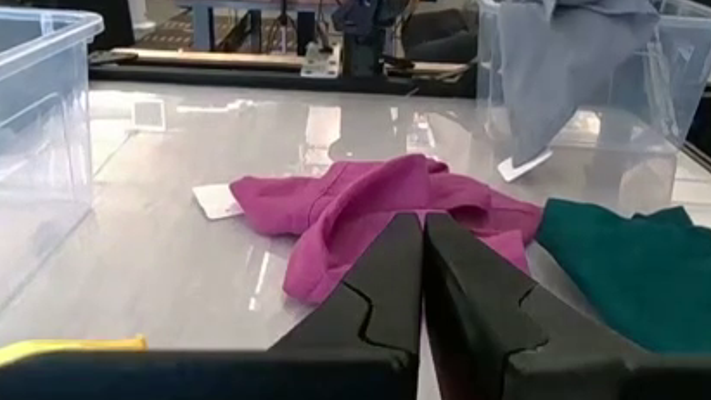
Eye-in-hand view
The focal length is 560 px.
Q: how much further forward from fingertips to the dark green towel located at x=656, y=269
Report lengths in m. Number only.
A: 0.223
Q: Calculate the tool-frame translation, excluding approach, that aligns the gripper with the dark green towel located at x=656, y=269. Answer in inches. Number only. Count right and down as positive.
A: 6.9, 5.8
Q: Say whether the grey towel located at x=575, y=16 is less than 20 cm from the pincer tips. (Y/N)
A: N.
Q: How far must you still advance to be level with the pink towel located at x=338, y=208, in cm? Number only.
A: 22.7
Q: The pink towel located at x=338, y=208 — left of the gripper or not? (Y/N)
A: Y.
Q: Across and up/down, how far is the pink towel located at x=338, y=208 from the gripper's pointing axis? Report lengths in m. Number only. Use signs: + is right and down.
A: -0.034, 0.106
